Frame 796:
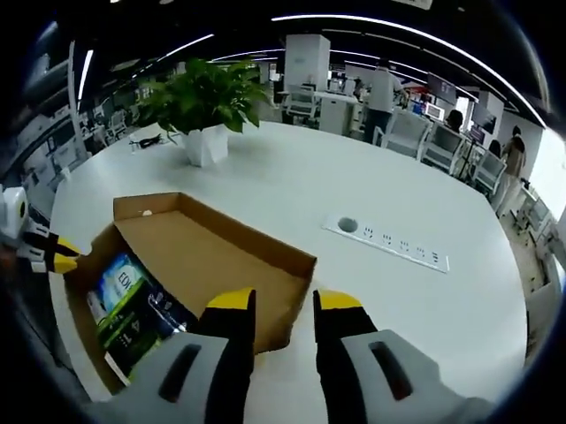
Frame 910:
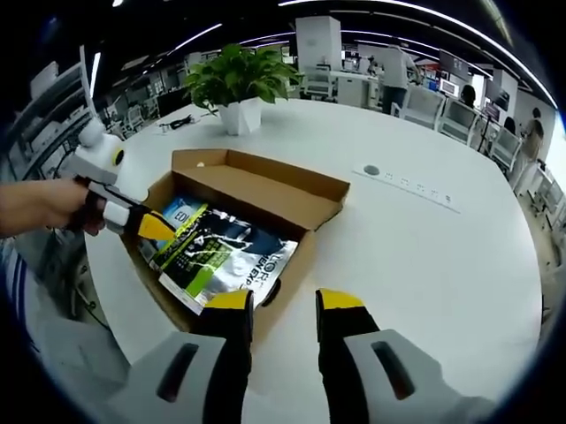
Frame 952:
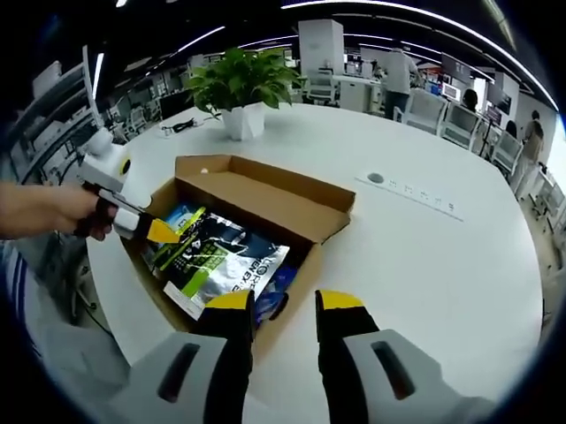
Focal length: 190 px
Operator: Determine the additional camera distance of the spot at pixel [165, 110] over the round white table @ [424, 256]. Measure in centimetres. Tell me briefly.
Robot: 178.4 centimetres behind.
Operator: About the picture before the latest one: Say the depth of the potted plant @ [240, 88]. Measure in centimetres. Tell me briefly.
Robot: 47.0 centimetres from the camera.
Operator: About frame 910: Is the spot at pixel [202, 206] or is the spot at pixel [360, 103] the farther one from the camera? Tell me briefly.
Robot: My answer is the spot at pixel [360, 103].
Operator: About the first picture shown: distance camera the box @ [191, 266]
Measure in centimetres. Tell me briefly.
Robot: Close to 20.8 centimetres.
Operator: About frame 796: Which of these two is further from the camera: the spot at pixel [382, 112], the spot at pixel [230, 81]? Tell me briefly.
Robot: That would be the spot at pixel [382, 112].
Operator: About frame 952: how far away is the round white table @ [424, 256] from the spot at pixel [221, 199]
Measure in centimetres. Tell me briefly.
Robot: Straight line: 34.1 centimetres.
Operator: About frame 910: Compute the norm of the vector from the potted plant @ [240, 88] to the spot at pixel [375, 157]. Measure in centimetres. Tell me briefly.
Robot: It comes to 43.9 centimetres.
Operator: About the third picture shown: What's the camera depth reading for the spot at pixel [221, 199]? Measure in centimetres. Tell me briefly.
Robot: The depth is 25.2 centimetres.
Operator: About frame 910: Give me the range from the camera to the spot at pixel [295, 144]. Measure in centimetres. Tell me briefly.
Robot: Depth: 51.5 centimetres.
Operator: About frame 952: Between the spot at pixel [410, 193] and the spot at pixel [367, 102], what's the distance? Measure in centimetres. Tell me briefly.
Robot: I'd say 295.7 centimetres.
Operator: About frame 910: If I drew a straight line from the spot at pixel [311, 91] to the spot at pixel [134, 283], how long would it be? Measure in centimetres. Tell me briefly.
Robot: About 336.6 centimetres, straight-line.
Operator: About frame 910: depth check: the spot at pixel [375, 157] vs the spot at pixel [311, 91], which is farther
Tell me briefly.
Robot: The spot at pixel [311, 91], by depth.
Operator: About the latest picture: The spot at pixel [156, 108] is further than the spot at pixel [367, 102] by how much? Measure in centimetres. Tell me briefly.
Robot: Just about 192.6 centimetres.
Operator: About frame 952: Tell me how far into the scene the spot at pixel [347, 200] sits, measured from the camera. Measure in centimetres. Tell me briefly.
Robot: Roughly 30.9 centimetres from the viewpoint.
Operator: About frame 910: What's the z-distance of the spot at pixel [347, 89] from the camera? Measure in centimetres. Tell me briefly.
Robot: It's 237.7 centimetres away.
